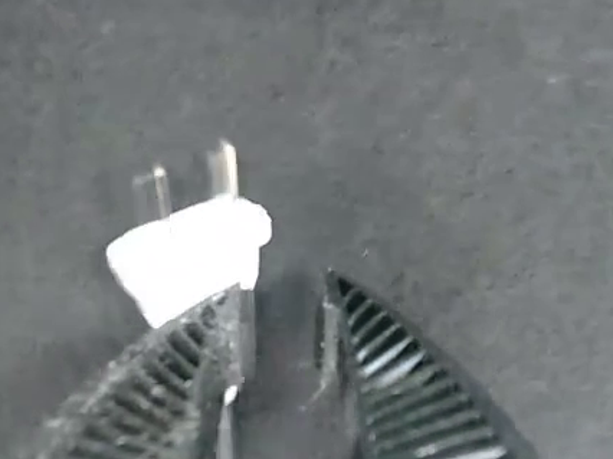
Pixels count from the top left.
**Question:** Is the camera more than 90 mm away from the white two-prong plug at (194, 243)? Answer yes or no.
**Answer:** Yes

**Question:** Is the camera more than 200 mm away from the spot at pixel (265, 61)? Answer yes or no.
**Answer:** No

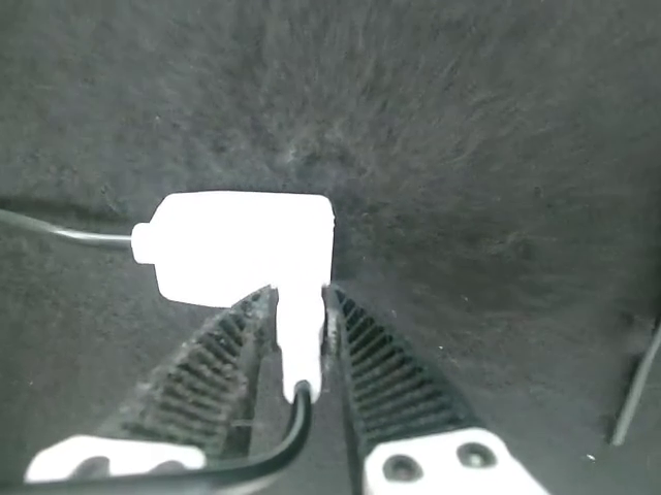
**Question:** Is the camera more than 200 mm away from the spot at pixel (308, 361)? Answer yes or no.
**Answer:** No

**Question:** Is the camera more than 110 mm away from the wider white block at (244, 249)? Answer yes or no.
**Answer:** Yes

